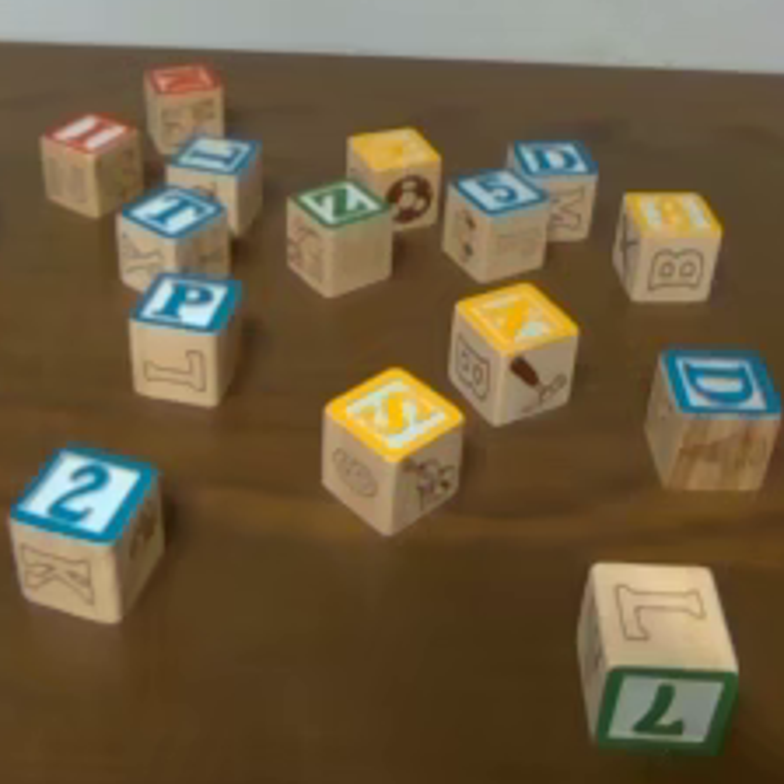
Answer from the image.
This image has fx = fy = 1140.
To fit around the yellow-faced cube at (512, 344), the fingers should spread 4.0 cm.
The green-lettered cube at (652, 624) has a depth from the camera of 25.5 cm.
